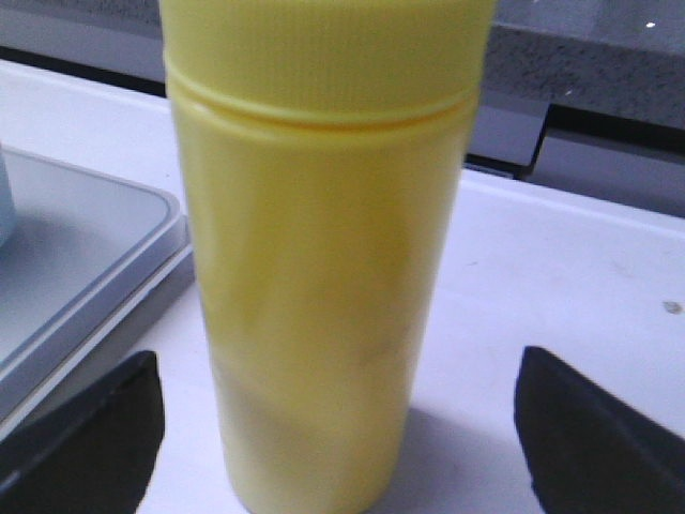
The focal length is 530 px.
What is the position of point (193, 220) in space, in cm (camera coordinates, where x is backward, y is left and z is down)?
(-11.8, 3.3, -0.5)

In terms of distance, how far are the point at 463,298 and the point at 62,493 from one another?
216 millimetres

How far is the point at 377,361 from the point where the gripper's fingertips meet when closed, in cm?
2.0

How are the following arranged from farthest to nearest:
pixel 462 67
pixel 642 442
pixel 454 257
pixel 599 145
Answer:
pixel 599 145 > pixel 454 257 > pixel 462 67 > pixel 642 442

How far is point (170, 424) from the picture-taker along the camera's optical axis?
7.94 inches

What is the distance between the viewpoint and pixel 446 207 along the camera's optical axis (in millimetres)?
130

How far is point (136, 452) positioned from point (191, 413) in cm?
11.1

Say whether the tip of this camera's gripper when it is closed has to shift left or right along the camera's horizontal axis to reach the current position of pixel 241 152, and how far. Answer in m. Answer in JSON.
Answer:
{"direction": "left", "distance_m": 0.021}

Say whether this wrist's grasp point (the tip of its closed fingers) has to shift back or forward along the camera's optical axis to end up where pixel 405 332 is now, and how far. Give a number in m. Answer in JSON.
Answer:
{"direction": "forward", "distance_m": 0.021}

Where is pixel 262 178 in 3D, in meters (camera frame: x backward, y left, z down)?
(-0.100, 0.015, -0.013)

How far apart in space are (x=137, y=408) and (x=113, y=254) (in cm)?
13.9

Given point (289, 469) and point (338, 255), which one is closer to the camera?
point (338, 255)

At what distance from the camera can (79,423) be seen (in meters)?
0.083

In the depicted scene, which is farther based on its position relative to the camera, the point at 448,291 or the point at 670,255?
the point at 670,255

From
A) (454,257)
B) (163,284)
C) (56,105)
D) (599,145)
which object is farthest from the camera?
(56,105)

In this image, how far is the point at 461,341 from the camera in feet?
0.797

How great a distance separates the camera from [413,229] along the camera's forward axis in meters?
0.116

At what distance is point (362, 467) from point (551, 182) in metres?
0.264

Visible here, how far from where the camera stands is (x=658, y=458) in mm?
73

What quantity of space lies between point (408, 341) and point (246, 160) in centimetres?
7.1

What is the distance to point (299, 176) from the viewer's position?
99 mm

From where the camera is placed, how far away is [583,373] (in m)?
0.232

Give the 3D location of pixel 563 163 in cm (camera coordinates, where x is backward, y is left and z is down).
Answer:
(-35.1, -14.8, -5.4)

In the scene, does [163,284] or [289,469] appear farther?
[163,284]

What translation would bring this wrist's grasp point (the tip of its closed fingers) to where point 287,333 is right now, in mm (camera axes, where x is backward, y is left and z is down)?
(-9, 15, -11)

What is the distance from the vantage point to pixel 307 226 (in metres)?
0.107

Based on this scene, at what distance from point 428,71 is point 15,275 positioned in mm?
190
